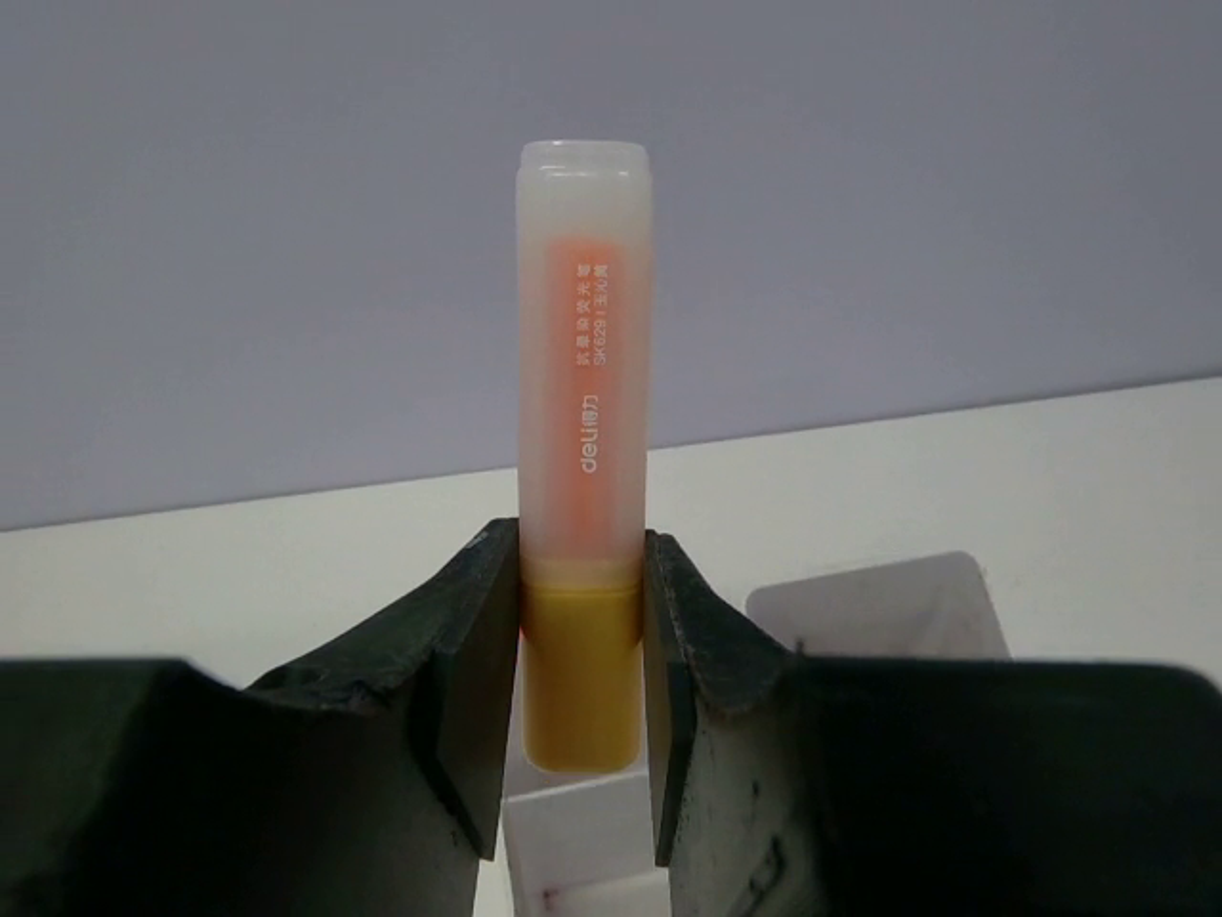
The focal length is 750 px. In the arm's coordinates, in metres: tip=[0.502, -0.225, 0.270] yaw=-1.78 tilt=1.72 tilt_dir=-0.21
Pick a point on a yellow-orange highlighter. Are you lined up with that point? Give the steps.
Yellow-orange highlighter: pixel (583, 190)
Going straight down, the gripper lands at: (580, 549)
Error right in the image ≈ 0.002 m
Error up in the image ≈ 0.019 m
Image right, in the arm's axes = (cos(yaw), sin(yaw)) = (cos(-1.78), sin(-1.78)) = (-0.208, -0.978)
Image up, in the arm's axes = (-sin(yaw), cos(yaw)) = (0.978, -0.208)
Move = error right × image right + error up × image up = 0.002 × (-0.208, -0.978) + 0.019 × (0.978, -0.208) = (0.018, -0.006) m
New position = tip + move = (0.502, -0.225) + (0.018, -0.006) = (0.520, -0.231) m
Distance to move = √(0.018² + (-0.006)²) = 0.019 m
Lined up (within 0.02 m)? 0.019 < 0.02, so yes
